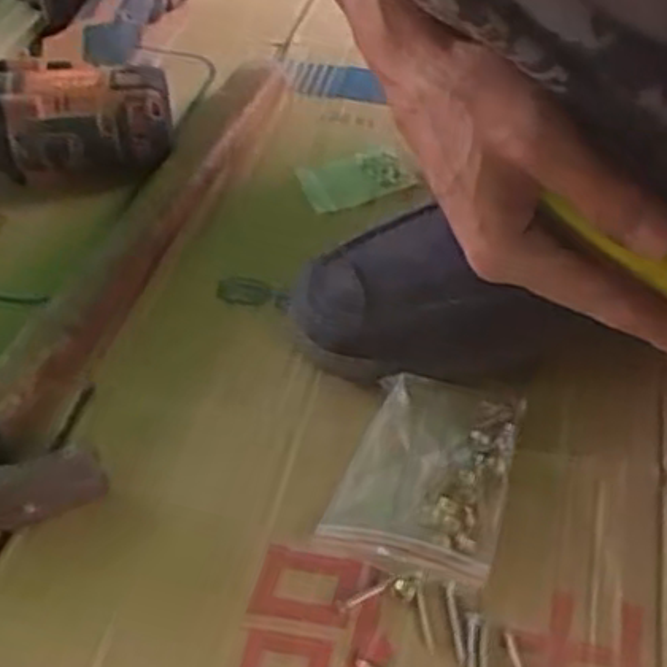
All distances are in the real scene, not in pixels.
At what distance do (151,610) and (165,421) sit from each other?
0.289ft

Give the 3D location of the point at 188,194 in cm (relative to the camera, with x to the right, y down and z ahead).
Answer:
(-7.8, -7.7, 54.0)

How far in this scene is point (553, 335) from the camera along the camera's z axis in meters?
0.445

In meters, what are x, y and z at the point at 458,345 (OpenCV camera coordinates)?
(0.057, 0.005, 0.436)

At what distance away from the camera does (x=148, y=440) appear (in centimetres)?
43.1

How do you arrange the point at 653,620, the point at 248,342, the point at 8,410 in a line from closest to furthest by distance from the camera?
1. the point at 653,620
2. the point at 8,410
3. the point at 248,342

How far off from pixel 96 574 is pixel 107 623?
24 millimetres

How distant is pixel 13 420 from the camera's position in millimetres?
426

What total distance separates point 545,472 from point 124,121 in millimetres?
296

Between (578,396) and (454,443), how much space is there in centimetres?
6.4

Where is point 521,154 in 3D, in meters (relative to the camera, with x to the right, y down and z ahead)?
(0.064, -0.061, 0.317)

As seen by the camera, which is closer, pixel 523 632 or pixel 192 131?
pixel 523 632

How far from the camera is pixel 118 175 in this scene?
547mm

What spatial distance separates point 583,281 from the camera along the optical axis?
0.341 meters

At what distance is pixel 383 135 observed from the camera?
1.856 ft

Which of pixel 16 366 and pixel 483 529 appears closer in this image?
pixel 483 529

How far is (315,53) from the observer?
25.11 inches

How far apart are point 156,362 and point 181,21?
0.334 meters

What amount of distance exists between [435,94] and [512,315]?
0.142m

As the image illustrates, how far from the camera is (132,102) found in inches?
21.02

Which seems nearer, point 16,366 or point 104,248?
point 16,366

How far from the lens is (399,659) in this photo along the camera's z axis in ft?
1.175

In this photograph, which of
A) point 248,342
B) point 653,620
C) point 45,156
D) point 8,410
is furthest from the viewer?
point 45,156
